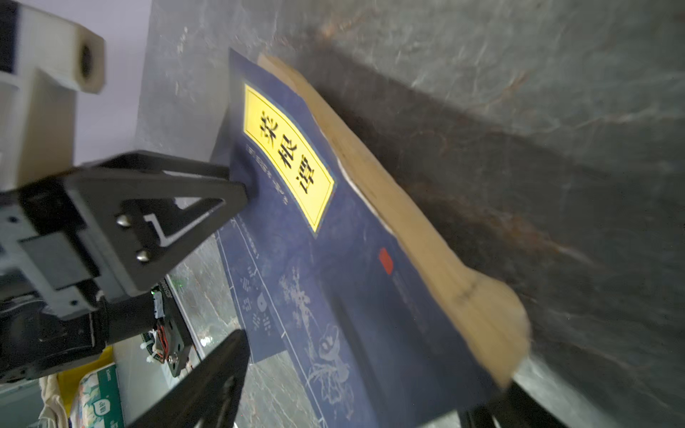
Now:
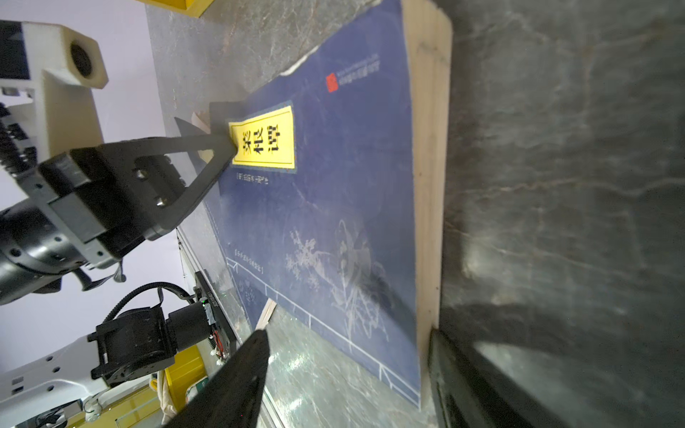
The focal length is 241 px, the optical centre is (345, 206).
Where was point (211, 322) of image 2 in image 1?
[158, 315]
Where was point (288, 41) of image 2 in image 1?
[450, 90]
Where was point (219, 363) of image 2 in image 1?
[153, 360]
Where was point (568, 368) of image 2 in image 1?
out of view
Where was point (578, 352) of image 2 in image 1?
out of view
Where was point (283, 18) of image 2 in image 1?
[452, 62]
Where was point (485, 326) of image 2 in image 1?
out of view
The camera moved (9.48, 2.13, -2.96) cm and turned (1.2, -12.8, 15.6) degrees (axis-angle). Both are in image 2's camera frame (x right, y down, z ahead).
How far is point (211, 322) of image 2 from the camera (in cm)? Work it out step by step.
Same point in image 1: (158, 315)
Lens distortion: small, but non-square pixels can throw off triangulation
Depth ≈ 41.3 cm
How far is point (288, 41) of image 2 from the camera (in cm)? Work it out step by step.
Same point in image 1: (450, 90)
Lens distortion: small, but non-square pixels can throw off triangulation
Depth ≈ 13.9 cm
